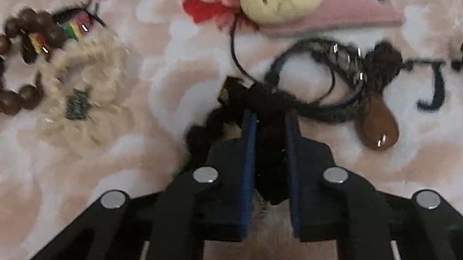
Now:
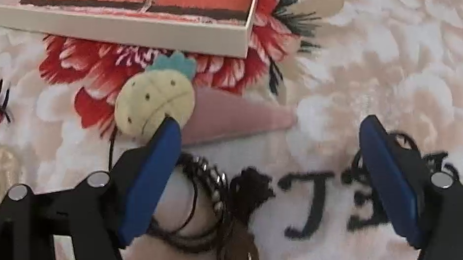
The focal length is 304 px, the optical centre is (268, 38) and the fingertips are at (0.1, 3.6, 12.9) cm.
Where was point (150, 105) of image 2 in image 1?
out of view
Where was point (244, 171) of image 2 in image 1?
[379, 45]
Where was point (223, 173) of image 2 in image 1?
[358, 48]
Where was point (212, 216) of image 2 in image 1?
[348, 89]
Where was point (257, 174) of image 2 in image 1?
[392, 47]
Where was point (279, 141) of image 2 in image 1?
[395, 33]
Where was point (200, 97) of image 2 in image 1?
out of view
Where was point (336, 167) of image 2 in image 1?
[446, 56]
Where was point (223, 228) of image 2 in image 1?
[363, 99]
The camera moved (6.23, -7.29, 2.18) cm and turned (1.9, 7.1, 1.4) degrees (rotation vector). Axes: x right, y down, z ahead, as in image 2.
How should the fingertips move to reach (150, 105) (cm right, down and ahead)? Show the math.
In image 1: out of view, so can't triangulate
Estimated depth ≈ 18.1 cm
Right of the camera ≈ -7.5 cm
Down from the camera ≈ 4.3 cm
Offset = (right, down, depth) − fingertips = (-7.5, 4.3, 18.1) − (0.1, 3.6, 12.9) = (-7.6, 0.7, 5.2) cm
Between the fingers? no
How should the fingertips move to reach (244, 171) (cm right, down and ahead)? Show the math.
In image 1: (379, 45)
Lens distortion: too large to triangulate
Estimated depth ≈ 17.2 cm
Right of the camera ≈ -1.4 cm
Down from the camera ≈ 8.1 cm
Offset = (right, down, depth) − fingertips = (-1.4, 8.1, 17.2) − (0.1, 3.6, 12.9) = (-1.5, 4.5, 4.3) cm
Between the fingers? no
